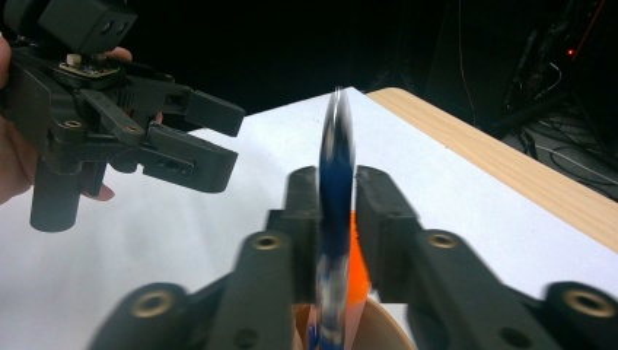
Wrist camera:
Let me know the depth of point (193, 242). A rough figure will do. Answer: Approximately 284 millimeters
Guess how far point (537, 73) is from the lens. A rough figure will do. Answer: Approximately 1511 millimeters
Using depth, how far is point (526, 43) from point (537, 73)? A rough figure will do. Answer: Approximately 421 millimeters
Checking: how far is point (112, 94) from my camera right now? A rough figure will do. Answer: Approximately 182 millimeters
For point (592, 28) and point (337, 22), which is farther from the camera? Answer: Point (592, 28)
